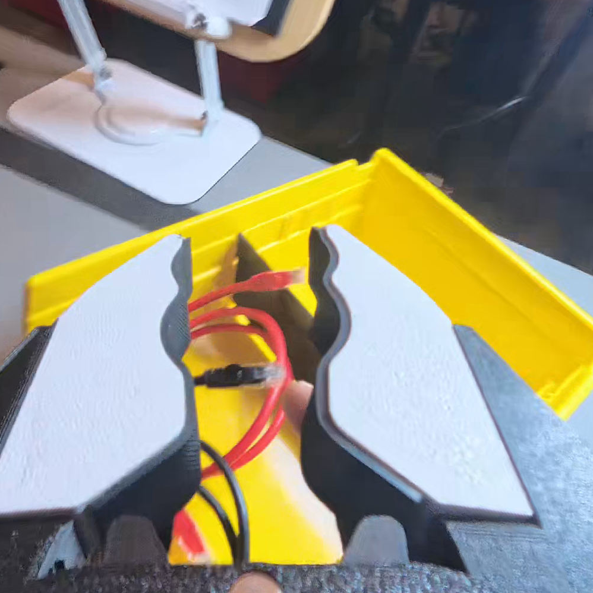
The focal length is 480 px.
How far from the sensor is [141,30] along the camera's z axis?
2000 mm

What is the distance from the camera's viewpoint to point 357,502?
7.3cm

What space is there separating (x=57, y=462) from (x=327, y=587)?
4.0 centimetres

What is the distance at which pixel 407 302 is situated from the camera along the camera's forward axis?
103mm

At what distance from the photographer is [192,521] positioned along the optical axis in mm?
277

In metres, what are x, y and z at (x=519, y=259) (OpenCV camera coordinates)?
(0.148, -0.027, 0.338)

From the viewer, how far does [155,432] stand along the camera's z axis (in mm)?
72

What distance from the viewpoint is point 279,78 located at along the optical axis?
187.0cm

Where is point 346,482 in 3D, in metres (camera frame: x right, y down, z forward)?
(0.007, 0.027, 0.073)

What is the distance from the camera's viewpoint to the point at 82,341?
87mm

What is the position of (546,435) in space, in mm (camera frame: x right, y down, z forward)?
(37, 20, 77)

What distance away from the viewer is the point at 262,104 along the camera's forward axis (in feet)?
6.05

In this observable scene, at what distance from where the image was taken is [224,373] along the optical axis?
280mm
